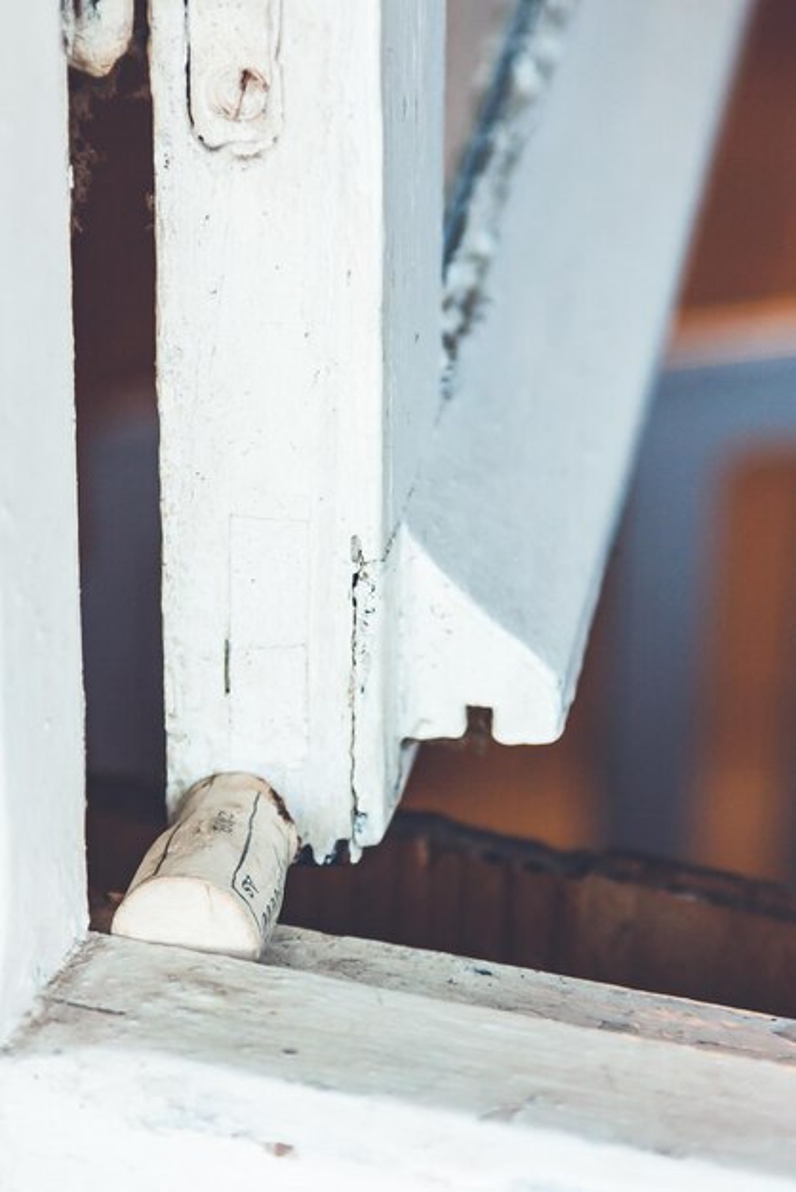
What is the distance between the camera and the wine cork located at (214, 871)? [cm] Tell me briefly.
The estimated depth of the wine cork located at (214, 871) from the camera is 40.4 cm.
For my lab report, what is the width of the wine cork located at (214, 871)? [cm] Tell me briefly.
In reality, the wine cork located at (214, 871) is 2.4 cm wide.
